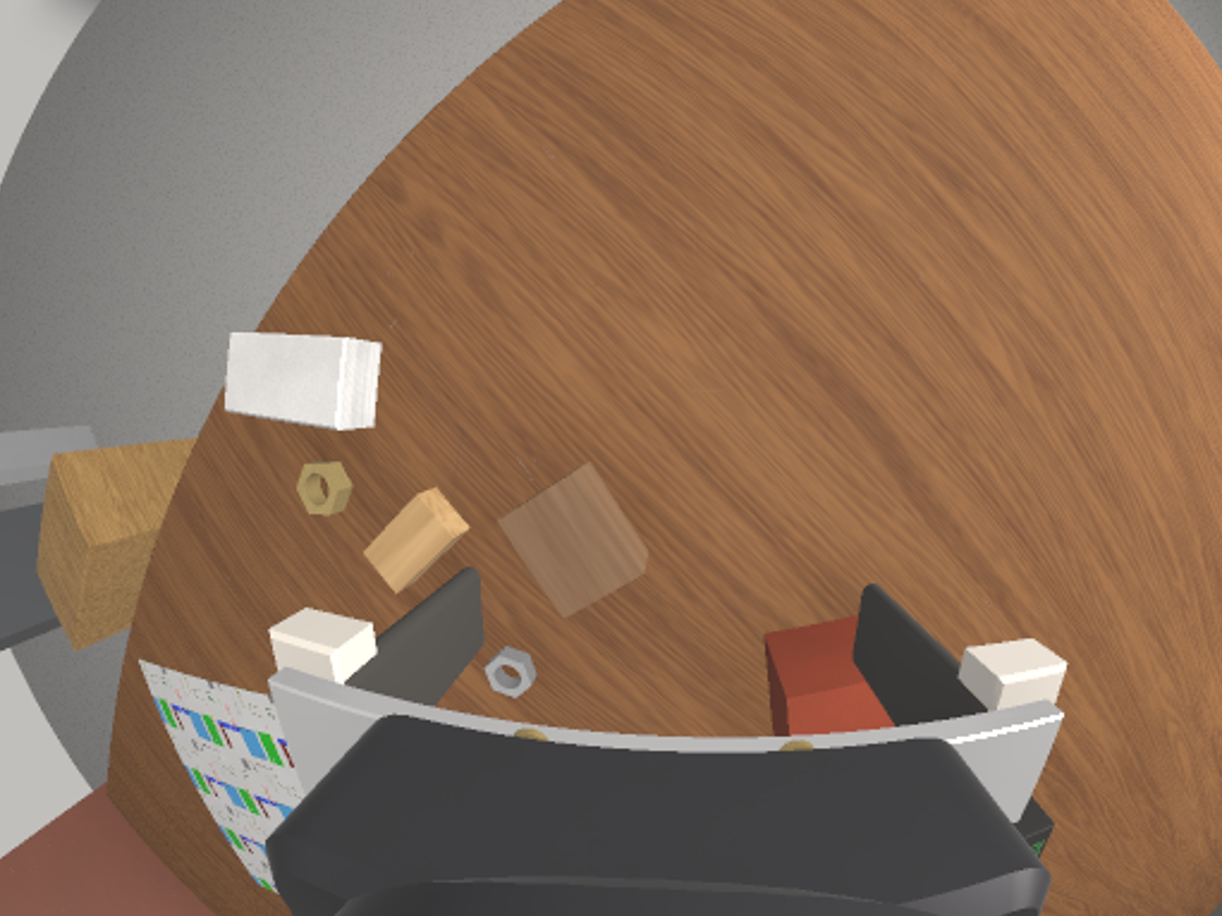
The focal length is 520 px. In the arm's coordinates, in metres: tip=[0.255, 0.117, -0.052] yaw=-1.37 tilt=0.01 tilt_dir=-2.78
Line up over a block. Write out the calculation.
Block: pixel (575, 541)
Going straight down, the gripper lands at: (671, 566)
Error right in the picture ~ -0.029 m
Error up in the picture ~ 0.013 m
Picture right, in the arm's axes = (cos(yaw), sin(yaw)) = (cos(-1.37), sin(-1.37)) = (0.199, -0.980)
Picture up, in the arm's axes = (-sin(yaw), cos(yaw)) = (0.980, 0.199)
Move = error right * picture right + error up * picture up = -0.029 * (0.199, -0.980) + 0.013 * (0.980, 0.199) = (0.007, 0.031) m
Goal = tip + move = (0.255, 0.117) + (0.007, 0.031) = (0.262, 0.148) m
Length of the move = sqrt(0.007**2 + 0.031**2) = 0.032 m
Lined up to begin with (within 0.02 m)? 0.032 >= 0.02, so no
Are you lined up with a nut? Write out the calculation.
Nut: pixel (508, 680)
Going straight down, the gripper lands at: (671, 566)
Error right in the picture ~ -0.059 m
Error up in the picture ~ -0.050 m
Picture right, in the arm's axes = (cos(yaw), sin(yaw)) = (cos(-1.37), sin(-1.37)) = (0.199, -0.980)
Picture up, in the arm's axes = (-sin(yaw), cos(yaw)) = (0.980, 0.199)
Move = error right * picture right + error up * picture up = -0.059 * (0.199, -0.980) + (-0.050) * (0.980, 0.199) = (-0.061, 0.048) m
Goal = tip + move = (0.255, 0.117) + (-0.061, 0.048) = (0.194, 0.165) m
Length of the move = sqrt((-0.061)**2 + 0.048**2) = 0.078 m
Lined up (within 0.02 m)? 0.078 >= 0.02, so no
